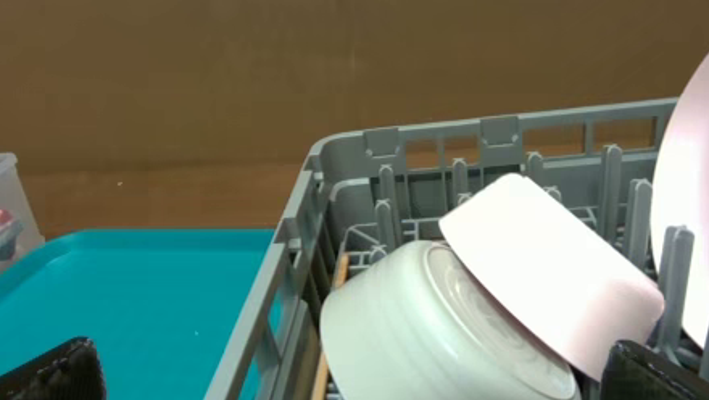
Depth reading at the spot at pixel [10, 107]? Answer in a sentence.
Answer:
The spot at pixel [10, 107] sits about 73.0 cm away.
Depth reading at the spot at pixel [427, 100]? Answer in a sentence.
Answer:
The spot at pixel [427, 100] sits about 59.1 cm away.
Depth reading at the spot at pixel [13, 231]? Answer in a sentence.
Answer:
The spot at pixel [13, 231] sits about 48.6 cm away.
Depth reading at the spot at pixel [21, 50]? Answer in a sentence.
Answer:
The spot at pixel [21, 50] sits about 67.8 cm away.
